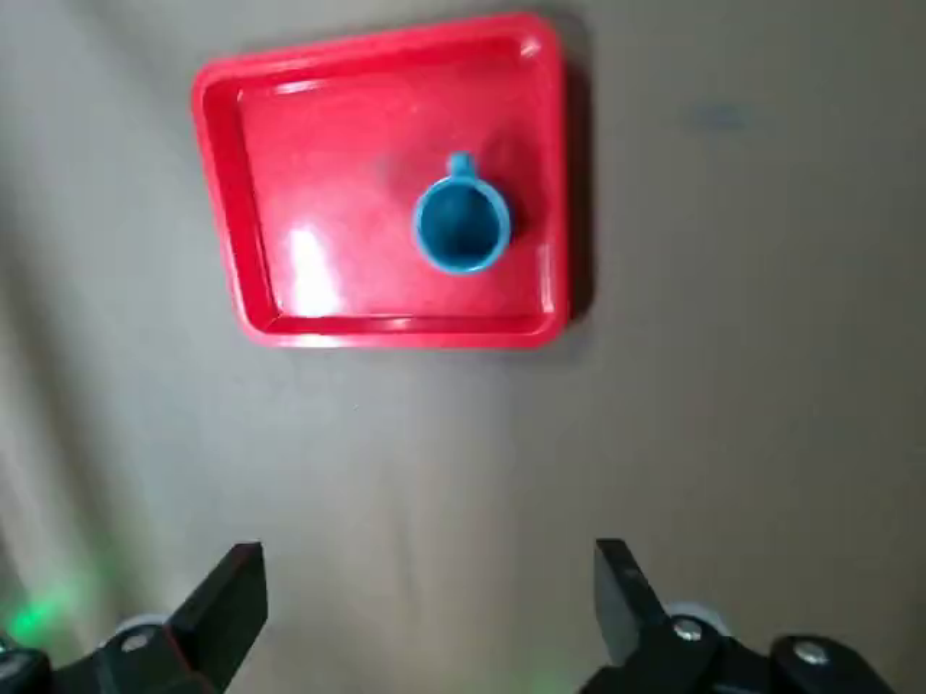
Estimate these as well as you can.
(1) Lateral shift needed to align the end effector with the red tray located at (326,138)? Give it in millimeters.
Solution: For the red tray located at (326,138): 120 millimeters to the left.
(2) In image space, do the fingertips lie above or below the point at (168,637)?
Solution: In the picture, the fingertips are above the point at (168,637).
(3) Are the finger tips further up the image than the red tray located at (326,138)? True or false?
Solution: False.
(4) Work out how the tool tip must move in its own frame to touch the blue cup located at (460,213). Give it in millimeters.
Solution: The fingertips will meet the blue cup located at (460,213) after a gripper-frame move of 4 millimeters to the right, 134 millimeters up and 356 millimeters forward.
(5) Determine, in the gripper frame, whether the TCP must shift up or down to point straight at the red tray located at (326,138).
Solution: For pointing at the red tray located at (326,138), the required vertical shift in the end effector's frame is up.
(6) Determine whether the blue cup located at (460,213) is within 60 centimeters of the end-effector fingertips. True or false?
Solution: True
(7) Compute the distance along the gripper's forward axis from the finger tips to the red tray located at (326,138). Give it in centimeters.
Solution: It's 38.2 centimeters.
